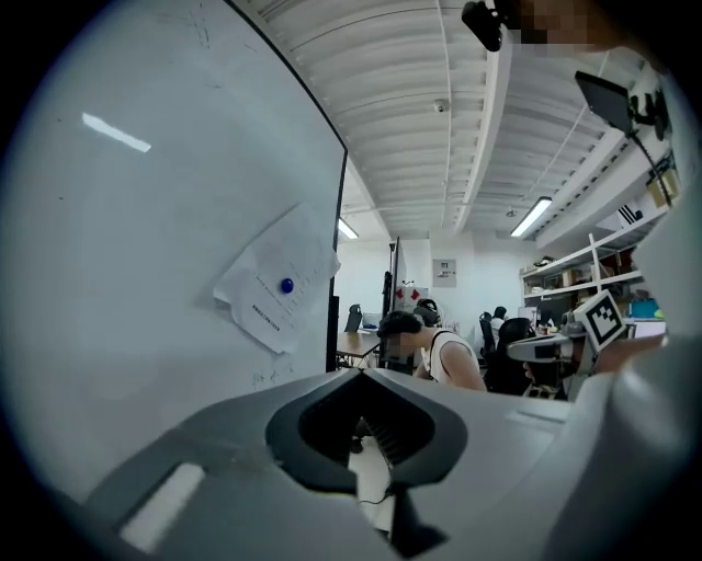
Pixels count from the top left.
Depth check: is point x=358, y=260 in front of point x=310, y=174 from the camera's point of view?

no

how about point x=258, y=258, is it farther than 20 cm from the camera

yes

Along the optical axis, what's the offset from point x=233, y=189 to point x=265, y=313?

7.5 cm

